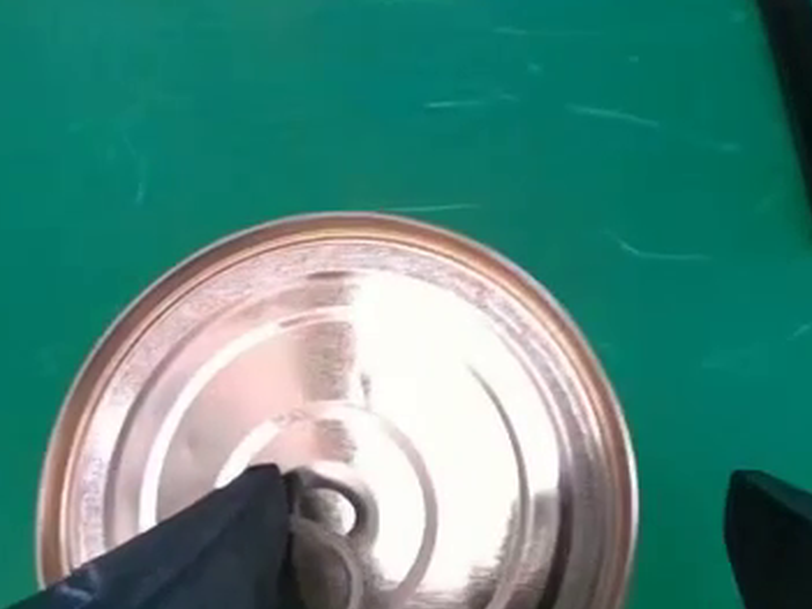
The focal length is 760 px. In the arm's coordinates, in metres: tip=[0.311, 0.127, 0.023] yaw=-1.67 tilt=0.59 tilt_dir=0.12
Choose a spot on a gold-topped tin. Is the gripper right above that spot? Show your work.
Gold-topped tin: at (338, 492)
Going straight down, the gripper lands at: (522, 515)
Offset right in the picture: about -0.026 m
Offset up in the picture: about 0.003 m
Picture right, in the arm's axes = (cos(yaw), sin(yaw)) = (cos(-1.67), sin(-1.67)) = (-0.099, -0.995)
Picture up, in the arm's axes = (-sin(yaw), cos(yaw)) = (0.995, -0.099)
Move = offset right * picture right + offset up * picture up = -0.026 * (-0.099, -0.995) + 0.003 * (0.995, -0.099) = (0.006, 0.026) m
Goal = tip + move = (0.311, 0.127) + (0.006, 0.026) = (0.317, 0.153) m
Distance to move = sqrt(0.006^2 + 0.026^2) = 0.027 m
Lined up (within 0.02 m)? 0.027 >= 0.02, so no
